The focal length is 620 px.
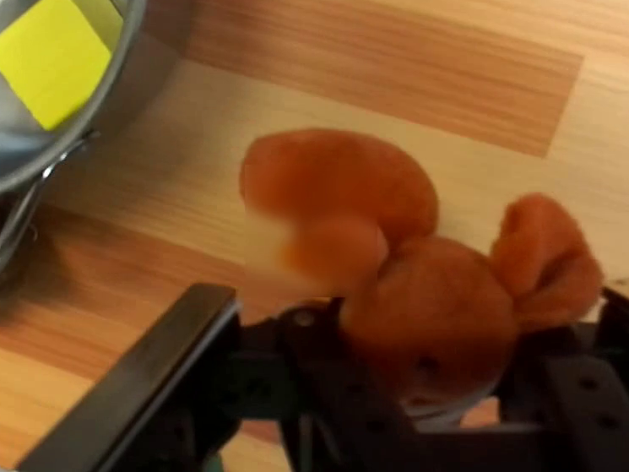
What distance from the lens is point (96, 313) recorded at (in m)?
0.235

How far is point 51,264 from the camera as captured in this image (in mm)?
233

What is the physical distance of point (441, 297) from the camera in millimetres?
120

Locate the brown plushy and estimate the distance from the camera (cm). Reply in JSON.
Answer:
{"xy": [434, 301], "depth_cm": 11.9}

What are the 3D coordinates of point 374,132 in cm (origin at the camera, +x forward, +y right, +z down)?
(20.2, 1.9, -3.4)

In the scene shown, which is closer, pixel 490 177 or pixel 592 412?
pixel 592 412

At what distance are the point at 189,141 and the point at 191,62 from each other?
26mm

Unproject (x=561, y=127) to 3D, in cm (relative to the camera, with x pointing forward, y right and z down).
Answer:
(19.3, 7.6, -3.4)

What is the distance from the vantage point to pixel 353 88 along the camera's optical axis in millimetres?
200

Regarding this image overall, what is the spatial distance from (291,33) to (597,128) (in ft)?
0.326

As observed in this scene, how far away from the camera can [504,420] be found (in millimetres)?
100

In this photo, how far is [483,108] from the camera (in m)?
0.195

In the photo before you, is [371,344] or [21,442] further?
[21,442]

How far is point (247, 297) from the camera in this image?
223mm

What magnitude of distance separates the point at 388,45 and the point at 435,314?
0.352ft

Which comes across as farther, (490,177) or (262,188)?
(490,177)

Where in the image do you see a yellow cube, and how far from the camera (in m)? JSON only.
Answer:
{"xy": [53, 57], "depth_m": 0.180}

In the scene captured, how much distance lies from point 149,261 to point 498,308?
0.466 ft

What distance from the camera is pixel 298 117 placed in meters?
0.205
